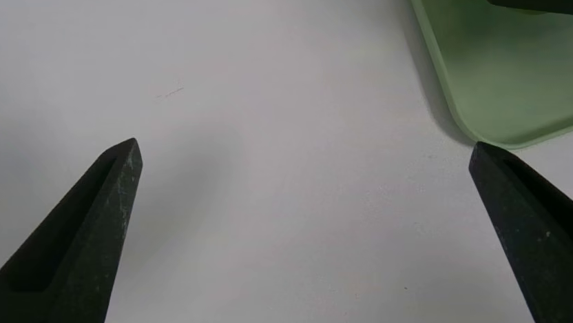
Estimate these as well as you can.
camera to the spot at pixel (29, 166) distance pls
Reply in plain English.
Looks like 23.9 centimetres.
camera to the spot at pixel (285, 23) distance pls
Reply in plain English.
Looks like 26.3 centimetres.
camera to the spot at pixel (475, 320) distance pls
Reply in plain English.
Looks like 25.7 centimetres.
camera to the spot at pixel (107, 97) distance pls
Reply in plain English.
Looks like 24.8 centimetres.
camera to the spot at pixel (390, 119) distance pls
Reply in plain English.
Looks like 26.4 centimetres.
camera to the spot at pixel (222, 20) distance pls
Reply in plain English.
Looks like 25.9 centimetres.
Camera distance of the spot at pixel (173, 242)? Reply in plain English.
Maybe 24.3 centimetres.
